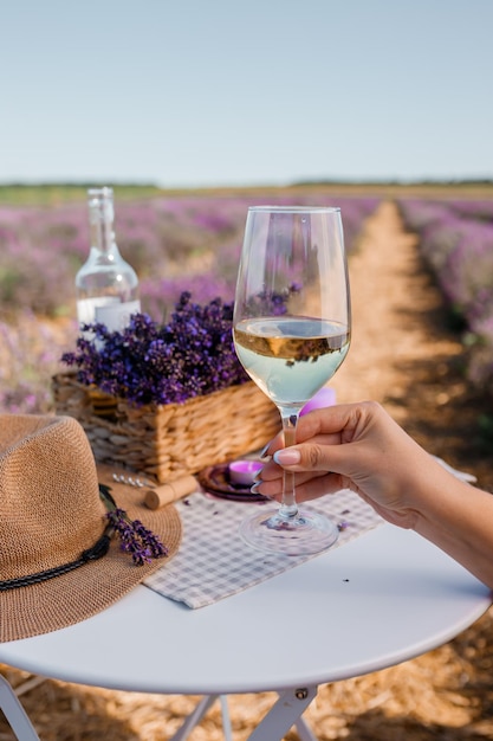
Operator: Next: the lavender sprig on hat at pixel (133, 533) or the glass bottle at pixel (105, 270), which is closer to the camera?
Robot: The lavender sprig on hat.
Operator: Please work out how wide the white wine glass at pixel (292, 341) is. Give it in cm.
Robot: About 8.1 centimeters.
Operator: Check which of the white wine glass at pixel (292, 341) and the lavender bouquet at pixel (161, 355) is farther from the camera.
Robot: The lavender bouquet.
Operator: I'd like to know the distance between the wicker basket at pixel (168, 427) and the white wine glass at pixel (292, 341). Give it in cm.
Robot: About 20.7 centimeters.
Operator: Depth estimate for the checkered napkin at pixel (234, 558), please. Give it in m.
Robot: About 0.860 meters.
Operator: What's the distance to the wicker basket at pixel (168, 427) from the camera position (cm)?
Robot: About 97.6 centimeters.
